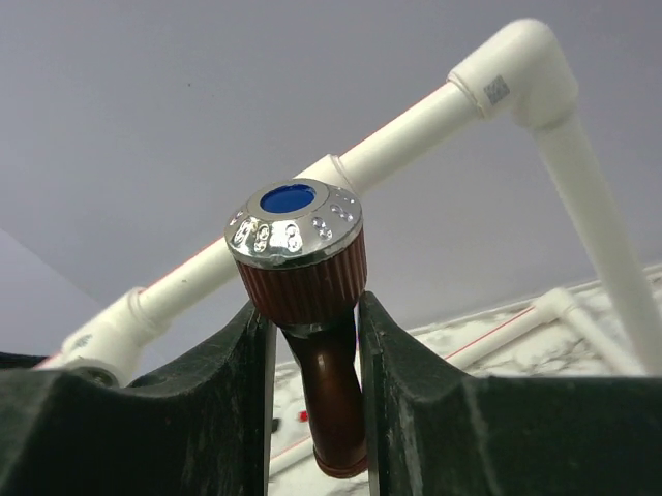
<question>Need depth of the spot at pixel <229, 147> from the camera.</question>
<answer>0.541 m</answer>
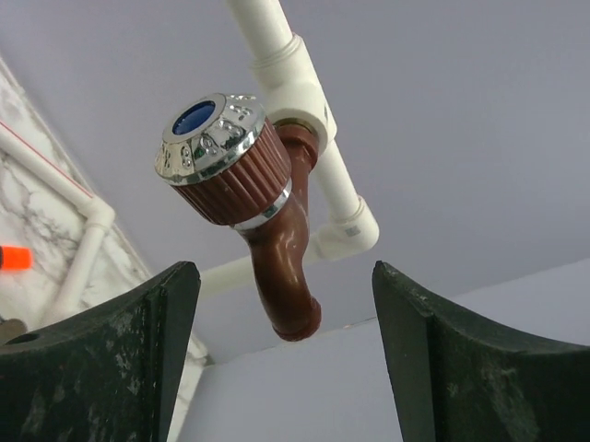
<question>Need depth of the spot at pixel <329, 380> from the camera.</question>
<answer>0.588 m</answer>
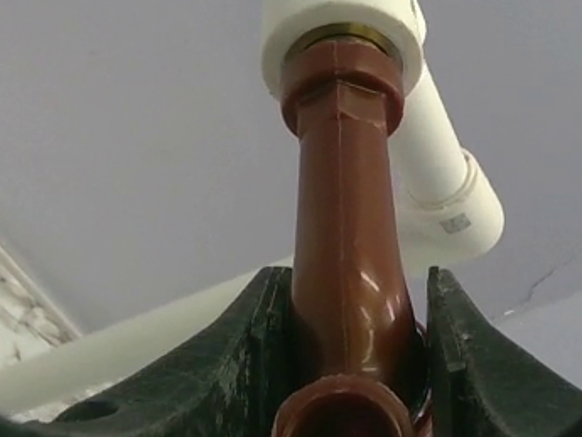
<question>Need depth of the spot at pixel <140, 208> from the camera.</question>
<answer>0.583 m</answer>
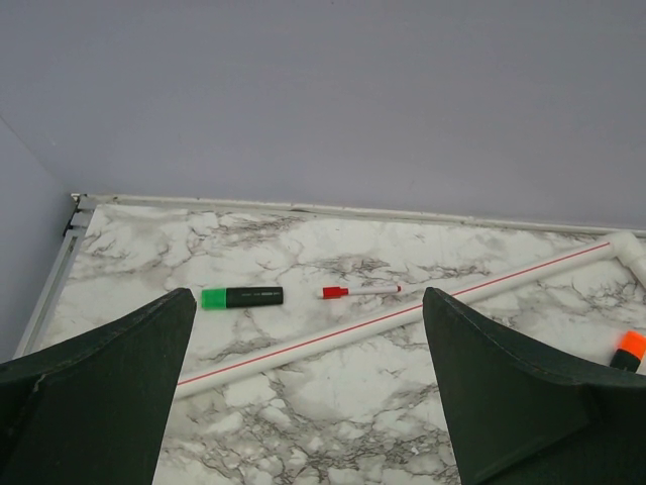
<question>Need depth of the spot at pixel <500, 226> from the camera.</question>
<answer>0.594 m</answer>
